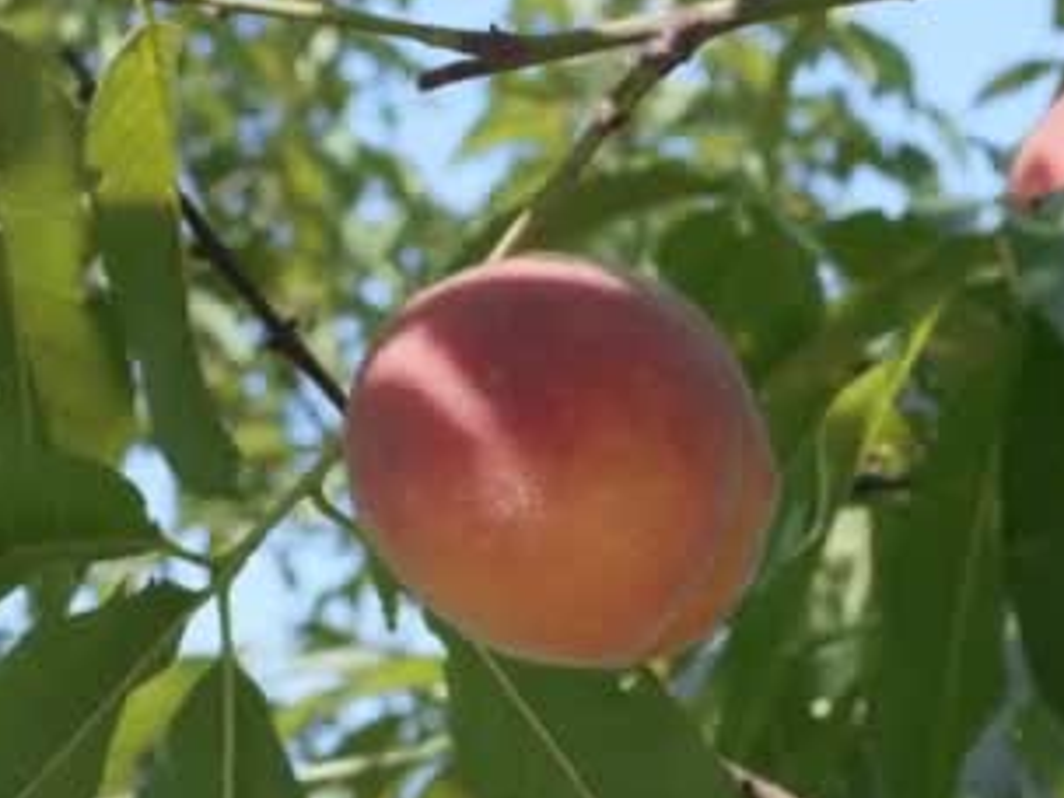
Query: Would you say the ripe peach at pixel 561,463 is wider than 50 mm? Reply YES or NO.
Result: YES.
